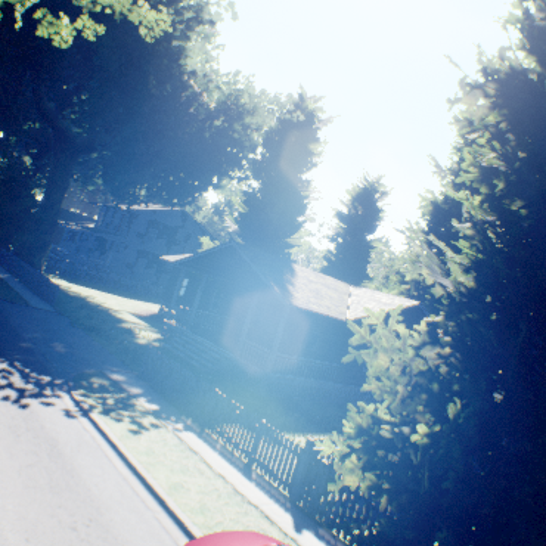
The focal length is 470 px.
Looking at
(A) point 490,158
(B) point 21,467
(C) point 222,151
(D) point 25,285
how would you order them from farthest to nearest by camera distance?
(C) point 222,151, (D) point 25,285, (A) point 490,158, (B) point 21,467

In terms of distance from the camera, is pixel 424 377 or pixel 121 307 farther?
pixel 121 307

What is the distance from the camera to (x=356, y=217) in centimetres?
4208

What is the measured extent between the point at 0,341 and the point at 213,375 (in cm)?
935

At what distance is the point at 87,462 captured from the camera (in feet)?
37.1

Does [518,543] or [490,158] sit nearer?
[518,543]

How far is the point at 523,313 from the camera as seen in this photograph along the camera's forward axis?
30.1ft

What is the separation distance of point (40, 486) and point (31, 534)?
158cm

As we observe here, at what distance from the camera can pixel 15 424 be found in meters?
12.1

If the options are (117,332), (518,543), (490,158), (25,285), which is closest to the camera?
(518,543)

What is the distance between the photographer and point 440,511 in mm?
8516

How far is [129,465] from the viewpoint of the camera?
11767 mm

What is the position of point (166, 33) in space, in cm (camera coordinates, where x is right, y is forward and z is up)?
(-778, 3340, 1761)

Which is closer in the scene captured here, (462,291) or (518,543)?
(518,543)

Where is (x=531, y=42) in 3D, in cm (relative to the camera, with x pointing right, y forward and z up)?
(571, 977, 511)

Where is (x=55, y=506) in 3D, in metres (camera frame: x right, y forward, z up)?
(-3.97, 9.26, -4.23)

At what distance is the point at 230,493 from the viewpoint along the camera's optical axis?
11.7 meters

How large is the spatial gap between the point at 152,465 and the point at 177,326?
56.1ft

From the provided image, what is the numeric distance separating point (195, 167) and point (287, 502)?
1217 inches

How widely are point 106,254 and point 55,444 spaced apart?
45153 millimetres

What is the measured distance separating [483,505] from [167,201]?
3630 cm

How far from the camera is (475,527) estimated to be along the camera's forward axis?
7.86 metres

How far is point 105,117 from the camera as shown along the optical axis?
29516mm
